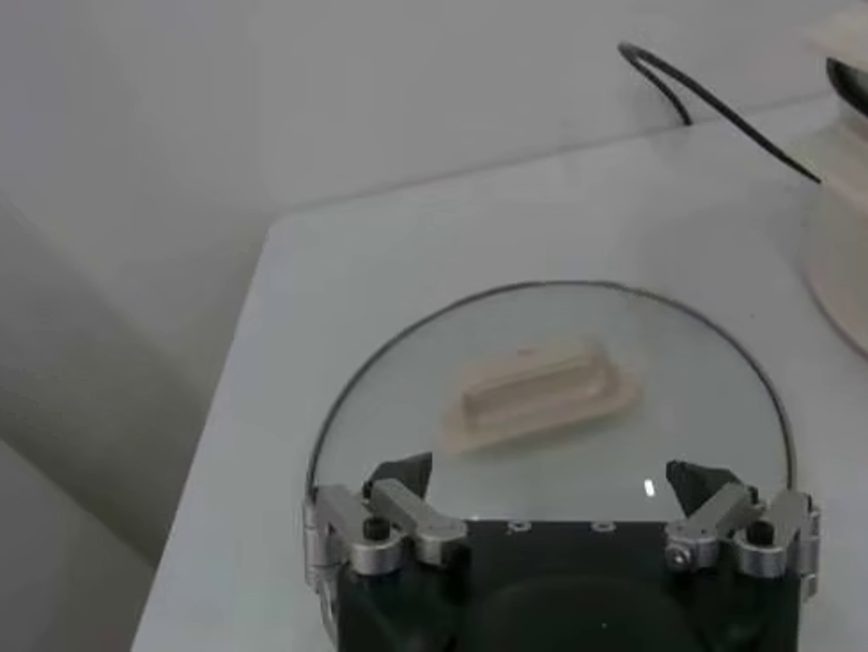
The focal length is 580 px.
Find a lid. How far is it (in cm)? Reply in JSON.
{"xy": [597, 383], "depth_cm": 31.8}
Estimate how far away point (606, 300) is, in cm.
41.8
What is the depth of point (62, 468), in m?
0.75
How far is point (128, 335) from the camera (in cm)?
65.0
